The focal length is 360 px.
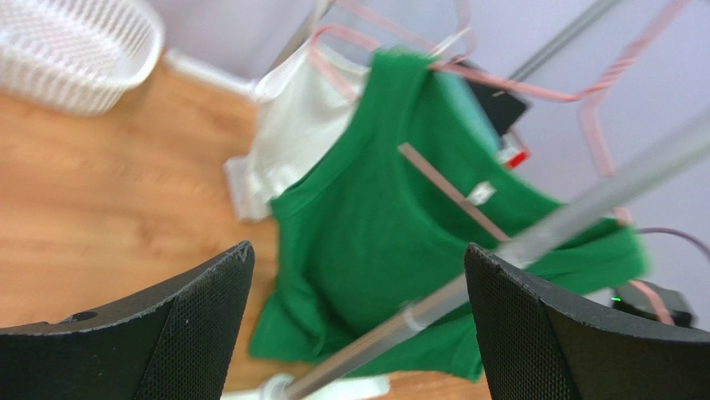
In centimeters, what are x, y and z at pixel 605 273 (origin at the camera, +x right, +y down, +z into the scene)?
(19.6, 5.5, 28.4)

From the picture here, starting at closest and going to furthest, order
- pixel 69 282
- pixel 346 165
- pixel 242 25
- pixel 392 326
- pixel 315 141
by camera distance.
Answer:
pixel 392 326
pixel 346 165
pixel 69 282
pixel 315 141
pixel 242 25

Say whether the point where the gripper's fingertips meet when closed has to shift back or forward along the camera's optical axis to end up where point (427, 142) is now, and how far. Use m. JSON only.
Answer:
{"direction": "forward", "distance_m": 0.167}

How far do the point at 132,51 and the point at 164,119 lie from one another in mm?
125

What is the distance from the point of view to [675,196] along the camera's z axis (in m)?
0.692

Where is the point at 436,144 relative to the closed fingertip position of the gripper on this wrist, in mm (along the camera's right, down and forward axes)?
(67, -70, 163)

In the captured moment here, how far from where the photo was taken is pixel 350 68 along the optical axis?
489 millimetres

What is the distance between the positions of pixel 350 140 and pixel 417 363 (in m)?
0.256

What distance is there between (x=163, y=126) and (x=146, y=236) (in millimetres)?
206

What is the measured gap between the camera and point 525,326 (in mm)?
93

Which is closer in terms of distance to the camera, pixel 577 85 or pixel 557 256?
pixel 557 256

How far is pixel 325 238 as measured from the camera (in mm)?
420

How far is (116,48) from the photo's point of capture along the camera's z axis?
58.7cm

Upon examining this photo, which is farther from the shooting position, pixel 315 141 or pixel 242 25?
pixel 242 25

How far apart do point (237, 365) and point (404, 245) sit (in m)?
0.270

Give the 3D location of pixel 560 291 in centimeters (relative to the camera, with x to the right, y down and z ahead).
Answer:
(5.3, 2.3, 9.5)

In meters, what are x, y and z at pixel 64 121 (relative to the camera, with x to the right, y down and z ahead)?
(-0.394, -0.109, 0.474)

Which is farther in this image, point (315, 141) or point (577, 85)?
point (577, 85)

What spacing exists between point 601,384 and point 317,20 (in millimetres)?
718

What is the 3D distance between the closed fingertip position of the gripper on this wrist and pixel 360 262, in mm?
258

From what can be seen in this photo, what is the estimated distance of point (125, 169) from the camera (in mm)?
494

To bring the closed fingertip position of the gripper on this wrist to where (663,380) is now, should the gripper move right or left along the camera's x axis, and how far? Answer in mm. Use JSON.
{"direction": "right", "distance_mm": 46}

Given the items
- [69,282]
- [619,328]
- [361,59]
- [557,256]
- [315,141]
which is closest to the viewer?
[619,328]

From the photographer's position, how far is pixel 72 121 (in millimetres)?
481

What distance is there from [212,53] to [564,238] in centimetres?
73.6

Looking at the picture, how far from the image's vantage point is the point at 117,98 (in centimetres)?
50.3

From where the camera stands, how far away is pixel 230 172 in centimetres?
60.3
